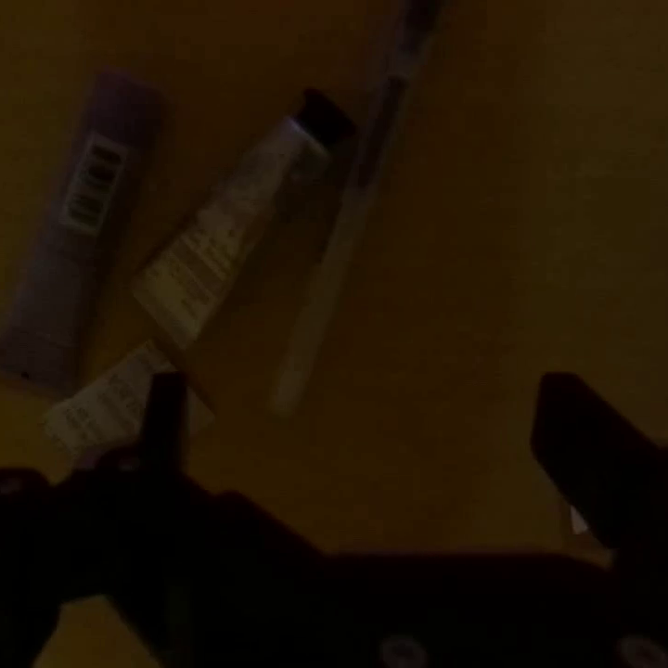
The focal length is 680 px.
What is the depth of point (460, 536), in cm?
22.3
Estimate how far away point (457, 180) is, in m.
0.194
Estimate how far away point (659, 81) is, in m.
0.186
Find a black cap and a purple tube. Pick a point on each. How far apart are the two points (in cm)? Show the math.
Black cap: at (323, 119), depth ≈ 18.2 cm
Purple tube: at (34, 351), depth ≈ 20.4 cm
Difference across the image ≈ 10.4 cm
Depth difference = 20.4 - 18.2 = 2.2 cm
Distance = √(difference across the image² + depth difference²) = √(10.4² + 2.2²) = 10.6 cm
